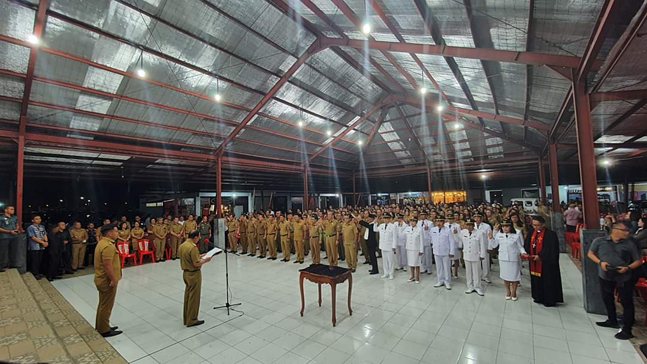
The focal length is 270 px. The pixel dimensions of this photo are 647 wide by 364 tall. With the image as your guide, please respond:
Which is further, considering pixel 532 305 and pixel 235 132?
pixel 235 132

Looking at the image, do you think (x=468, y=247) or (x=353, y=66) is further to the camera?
(x=353, y=66)

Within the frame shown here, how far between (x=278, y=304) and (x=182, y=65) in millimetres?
7456

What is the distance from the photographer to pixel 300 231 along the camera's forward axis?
344 inches

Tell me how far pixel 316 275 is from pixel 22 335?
3658 millimetres

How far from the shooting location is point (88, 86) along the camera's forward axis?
305 inches

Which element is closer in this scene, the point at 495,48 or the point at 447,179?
the point at 495,48

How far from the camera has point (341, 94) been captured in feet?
42.1

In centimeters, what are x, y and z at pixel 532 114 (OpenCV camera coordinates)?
(696, -225, 913)

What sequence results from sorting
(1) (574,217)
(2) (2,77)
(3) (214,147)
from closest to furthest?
(2) (2,77)
(1) (574,217)
(3) (214,147)

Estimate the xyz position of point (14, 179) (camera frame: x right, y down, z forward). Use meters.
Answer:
(-15.07, -0.15, 13.41)

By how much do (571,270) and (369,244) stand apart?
509 centimetres

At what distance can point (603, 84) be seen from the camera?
14.7 feet

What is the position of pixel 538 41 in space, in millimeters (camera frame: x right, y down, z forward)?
(3850, -2513, 4926)

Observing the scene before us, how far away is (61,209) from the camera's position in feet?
48.4

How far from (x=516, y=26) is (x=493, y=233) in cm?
391

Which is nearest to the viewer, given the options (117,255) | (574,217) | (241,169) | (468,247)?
(117,255)

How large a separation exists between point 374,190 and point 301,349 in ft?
70.9

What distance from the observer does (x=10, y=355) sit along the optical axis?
2.77 meters

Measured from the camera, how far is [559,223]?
9461mm

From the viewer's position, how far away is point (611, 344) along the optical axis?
3.45 m

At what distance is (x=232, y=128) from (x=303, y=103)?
325 cm

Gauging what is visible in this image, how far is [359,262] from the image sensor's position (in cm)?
848
